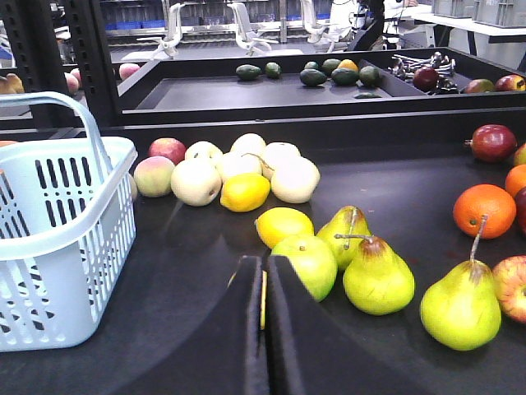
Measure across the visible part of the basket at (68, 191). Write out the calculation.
Real span ≈ 25.9 cm
Opposite edges: (68, 97), (68, 346)
Apparent span = 346 - 97 = 249 px
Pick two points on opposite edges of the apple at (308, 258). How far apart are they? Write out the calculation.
Real span ≈ 7.9 cm
Opposite edges: (286, 236), (333, 284)
Apparent span = √((333 - 286)² + (284 - 236)²) = 67 px
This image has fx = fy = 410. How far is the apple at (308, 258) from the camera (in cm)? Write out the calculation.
Distance from the camera = focal length · real span / apparent span = 410 · 7.9 / 67 = 48.3 cm
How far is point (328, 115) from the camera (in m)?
1.012
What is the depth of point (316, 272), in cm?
44.9
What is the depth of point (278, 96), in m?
1.363
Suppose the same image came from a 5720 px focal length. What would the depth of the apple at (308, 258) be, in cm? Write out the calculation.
Distance from the camera = focal length · real span / apparent span = 5720 · 7.9 / 67 = 674.4 cm
